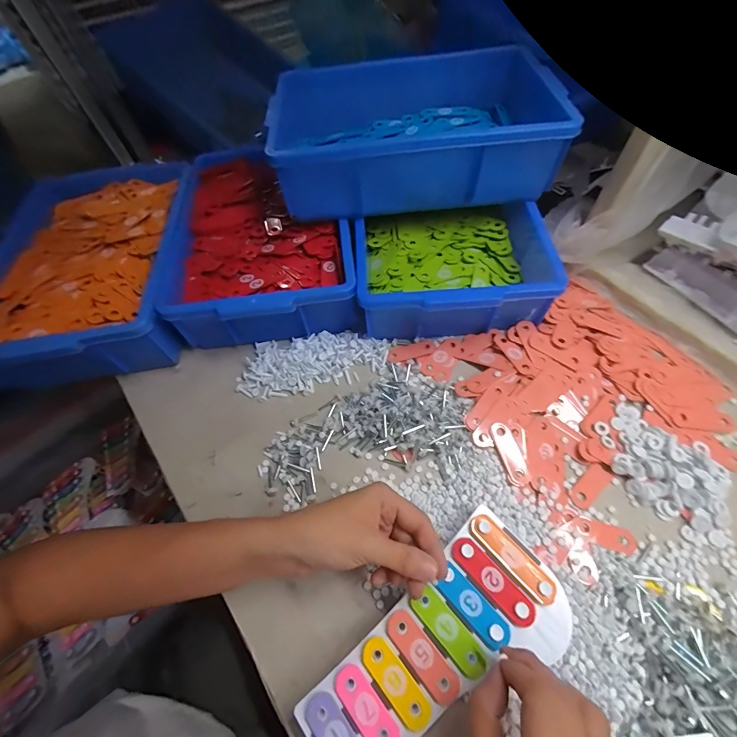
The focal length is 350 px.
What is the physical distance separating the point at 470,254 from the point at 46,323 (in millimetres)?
584

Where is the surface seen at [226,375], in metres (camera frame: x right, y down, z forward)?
(-0.190, 0.009, 0.468)

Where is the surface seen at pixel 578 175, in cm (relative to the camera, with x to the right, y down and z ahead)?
(37.0, -34.1, 61.6)

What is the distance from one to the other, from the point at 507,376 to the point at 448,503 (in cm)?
16.8

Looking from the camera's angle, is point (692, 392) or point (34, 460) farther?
point (34, 460)

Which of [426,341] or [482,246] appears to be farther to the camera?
[482,246]

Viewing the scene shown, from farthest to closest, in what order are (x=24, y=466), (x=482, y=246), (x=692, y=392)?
(x=24, y=466), (x=482, y=246), (x=692, y=392)

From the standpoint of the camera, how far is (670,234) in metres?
0.448

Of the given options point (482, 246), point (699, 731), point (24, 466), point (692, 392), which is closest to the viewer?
point (699, 731)

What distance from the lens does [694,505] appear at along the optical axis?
34.7cm

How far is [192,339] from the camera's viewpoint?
47.1cm

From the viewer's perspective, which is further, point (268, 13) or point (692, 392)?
point (268, 13)

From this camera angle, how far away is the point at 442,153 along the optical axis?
1.323ft

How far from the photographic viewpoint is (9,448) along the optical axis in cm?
83.0

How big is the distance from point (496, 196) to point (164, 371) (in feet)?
1.643

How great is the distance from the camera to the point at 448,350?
468 millimetres

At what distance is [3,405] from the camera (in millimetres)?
814

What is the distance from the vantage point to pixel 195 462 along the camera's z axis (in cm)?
40.9

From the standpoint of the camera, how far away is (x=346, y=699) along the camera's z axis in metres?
0.267

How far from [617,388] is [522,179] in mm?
284

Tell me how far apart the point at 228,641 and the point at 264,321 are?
36.1 cm

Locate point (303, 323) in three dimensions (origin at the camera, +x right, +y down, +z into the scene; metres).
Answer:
(-0.085, -0.059, 0.460)

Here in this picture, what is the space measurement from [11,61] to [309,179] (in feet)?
3.349
